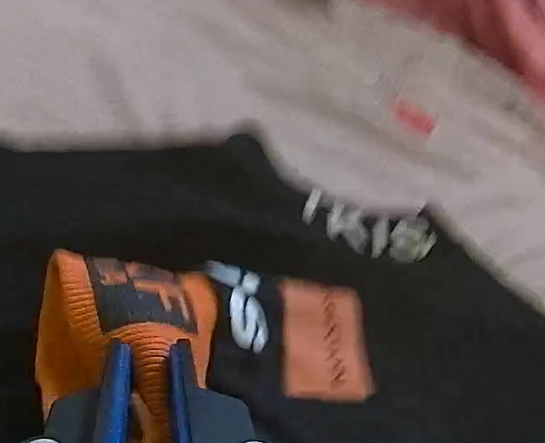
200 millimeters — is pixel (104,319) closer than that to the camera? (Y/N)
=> Y
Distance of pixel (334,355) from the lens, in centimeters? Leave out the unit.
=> 19.0
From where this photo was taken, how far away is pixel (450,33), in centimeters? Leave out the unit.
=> 58.7
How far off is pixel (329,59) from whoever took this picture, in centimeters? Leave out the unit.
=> 38.9
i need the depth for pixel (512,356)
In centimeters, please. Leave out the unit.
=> 25.6
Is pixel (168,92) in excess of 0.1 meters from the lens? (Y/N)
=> Y
